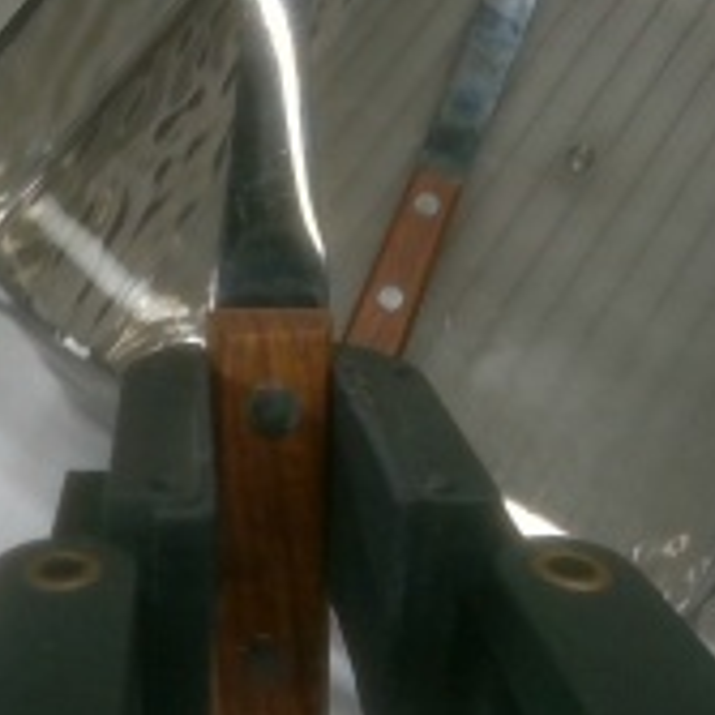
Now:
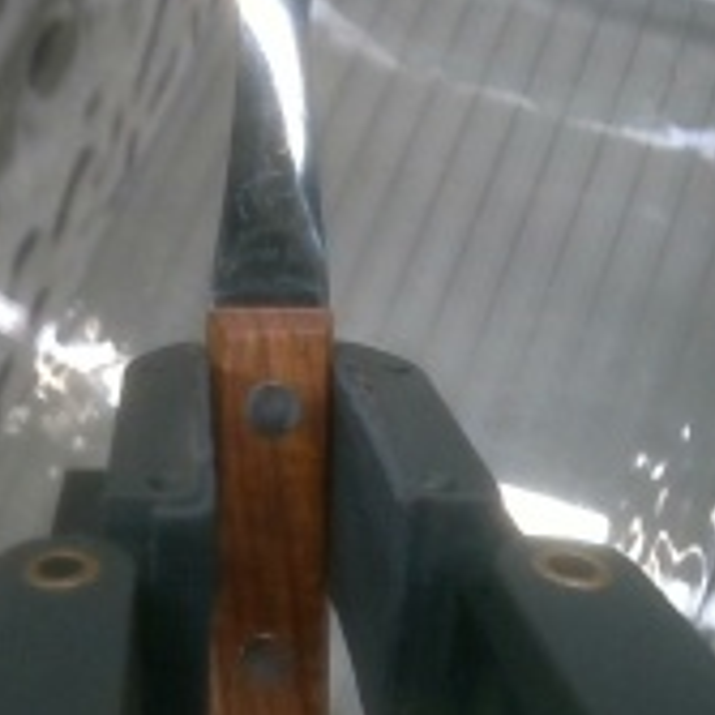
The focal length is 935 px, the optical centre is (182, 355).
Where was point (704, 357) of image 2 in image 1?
out of view
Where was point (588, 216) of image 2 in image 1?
out of view
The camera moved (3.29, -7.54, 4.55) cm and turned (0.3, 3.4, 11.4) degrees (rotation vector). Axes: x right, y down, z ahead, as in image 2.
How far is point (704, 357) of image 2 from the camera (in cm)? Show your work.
Same point in image 1: out of view, so can't triangulate
Estimated depth ≈ 20.4 cm
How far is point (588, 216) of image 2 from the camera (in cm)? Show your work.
Same point in image 1: out of view, so can't triangulate
Estimated depth ≈ 21.6 cm
